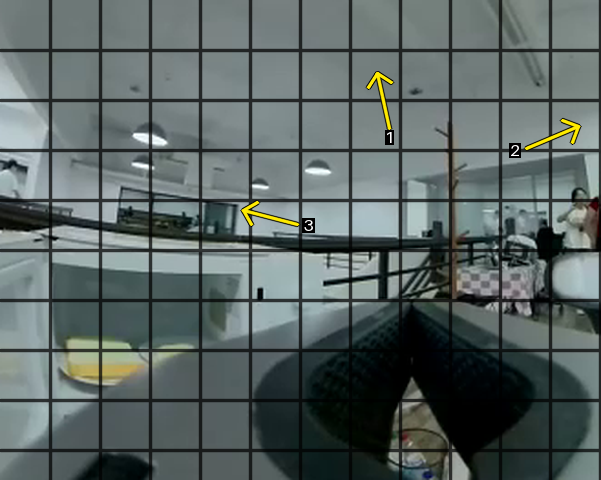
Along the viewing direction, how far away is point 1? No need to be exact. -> 369cm
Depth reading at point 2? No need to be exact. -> 231cm
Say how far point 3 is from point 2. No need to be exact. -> 696cm
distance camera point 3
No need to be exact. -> 694cm
